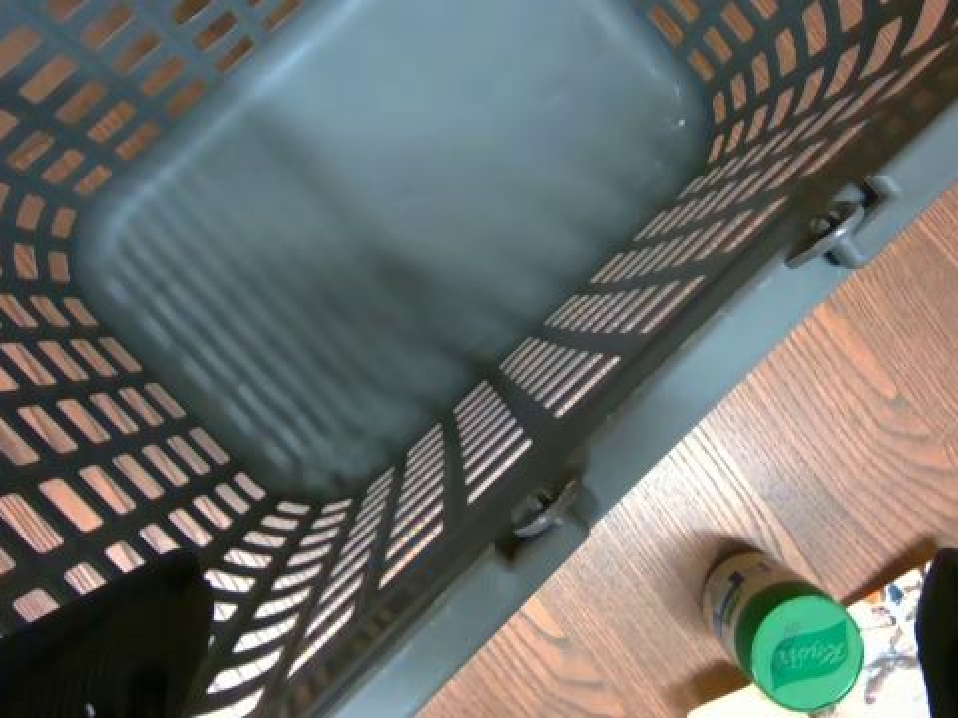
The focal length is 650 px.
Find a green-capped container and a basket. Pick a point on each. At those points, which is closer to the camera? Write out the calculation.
Green-capped container: at (787, 629), depth ≈ 35.6 cm
Basket: at (352, 260), depth ≈ 39.4 cm
Depths: 35.6 < 39.4
Closer: green-capped container
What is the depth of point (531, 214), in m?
0.402
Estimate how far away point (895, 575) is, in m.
0.082
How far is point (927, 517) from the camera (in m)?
0.451
